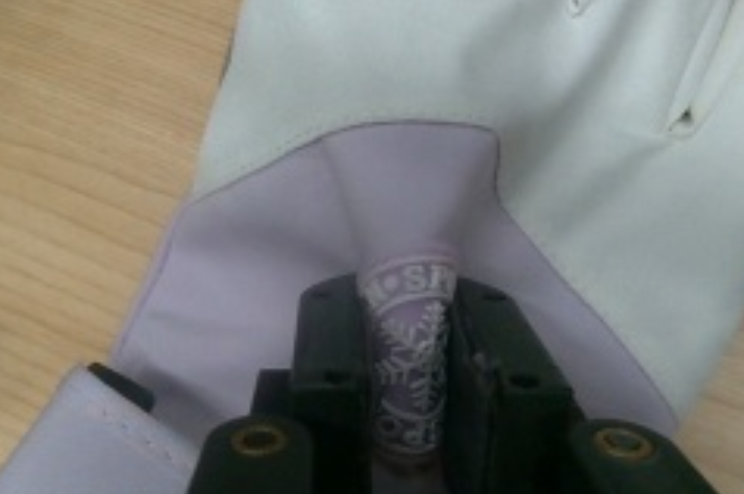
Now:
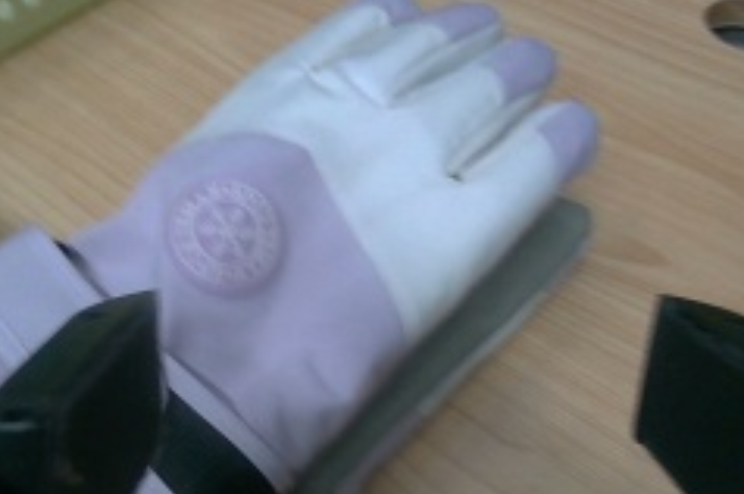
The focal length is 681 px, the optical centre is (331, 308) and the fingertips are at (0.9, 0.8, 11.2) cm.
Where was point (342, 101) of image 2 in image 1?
[500, 0]
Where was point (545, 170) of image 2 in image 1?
out of view
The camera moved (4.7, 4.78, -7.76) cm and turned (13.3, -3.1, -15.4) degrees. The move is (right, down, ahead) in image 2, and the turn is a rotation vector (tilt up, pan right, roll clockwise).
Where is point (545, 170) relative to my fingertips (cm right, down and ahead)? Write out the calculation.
In image 1: out of view, so can't triangulate
Depth by eye ≈ 18.7 cm
Right of the camera = (x - centre x) * depth / focal length = (545 - 331) * 18.7 / 681 = 5.9 cm
Down from the camera = (y - centre y) * depth / focal length = (170 - 308) * 18.7 / 681 = -3.8 cm
From the fingertips = (right, down, depth) - fingertips = (5.9, -3.8, 18.7) - (0.9, 0.8, 11.2) = (5.0, -4.6, 7.5) cm
Between the fingers? no
